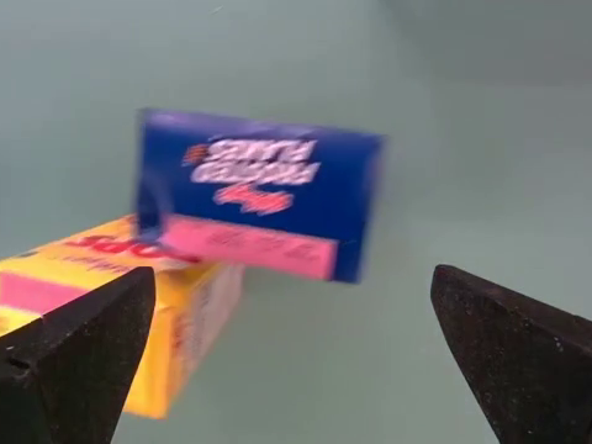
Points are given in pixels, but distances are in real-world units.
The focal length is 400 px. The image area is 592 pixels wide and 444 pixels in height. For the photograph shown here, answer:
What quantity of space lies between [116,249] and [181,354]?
5.7cm

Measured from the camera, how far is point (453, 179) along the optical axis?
23.3 centimetres

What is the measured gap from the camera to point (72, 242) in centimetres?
17.6

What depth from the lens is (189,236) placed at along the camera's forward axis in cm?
12.4

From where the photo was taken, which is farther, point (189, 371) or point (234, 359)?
point (234, 359)

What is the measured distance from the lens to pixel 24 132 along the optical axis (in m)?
0.250

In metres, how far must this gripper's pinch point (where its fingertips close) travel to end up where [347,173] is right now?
0.035

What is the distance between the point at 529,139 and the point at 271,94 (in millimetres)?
143

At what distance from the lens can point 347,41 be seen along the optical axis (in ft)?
0.737

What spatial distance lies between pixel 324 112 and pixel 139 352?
176mm

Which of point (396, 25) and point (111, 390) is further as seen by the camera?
point (396, 25)

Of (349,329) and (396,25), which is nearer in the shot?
(396,25)

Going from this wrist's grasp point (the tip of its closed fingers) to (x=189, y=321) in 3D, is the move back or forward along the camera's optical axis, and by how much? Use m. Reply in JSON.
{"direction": "forward", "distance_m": 0.046}

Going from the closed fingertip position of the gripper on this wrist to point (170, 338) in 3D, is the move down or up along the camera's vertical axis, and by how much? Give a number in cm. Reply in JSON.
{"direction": "down", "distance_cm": 2.2}

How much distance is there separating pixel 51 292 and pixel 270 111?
15.3 cm

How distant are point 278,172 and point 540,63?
7.13 inches

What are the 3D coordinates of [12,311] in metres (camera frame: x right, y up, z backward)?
(-0.101, -0.032, -0.135)

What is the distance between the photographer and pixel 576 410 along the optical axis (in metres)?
0.068

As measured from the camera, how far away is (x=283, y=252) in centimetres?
12.0

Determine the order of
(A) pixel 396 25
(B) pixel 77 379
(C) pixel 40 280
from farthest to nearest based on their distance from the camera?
(A) pixel 396 25
(C) pixel 40 280
(B) pixel 77 379

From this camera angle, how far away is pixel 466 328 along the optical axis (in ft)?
0.313

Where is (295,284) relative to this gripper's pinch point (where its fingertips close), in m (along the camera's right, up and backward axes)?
(-0.003, -0.020, -0.143)

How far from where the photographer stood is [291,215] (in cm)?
11.7

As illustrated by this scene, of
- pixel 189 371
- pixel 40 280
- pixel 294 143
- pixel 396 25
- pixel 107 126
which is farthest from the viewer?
pixel 107 126

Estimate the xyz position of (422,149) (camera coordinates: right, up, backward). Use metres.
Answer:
(0.071, 0.041, -0.232)

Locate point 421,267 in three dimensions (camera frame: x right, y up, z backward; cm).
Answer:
(7.3, -2.7, -24.4)

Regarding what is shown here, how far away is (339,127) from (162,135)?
136 millimetres
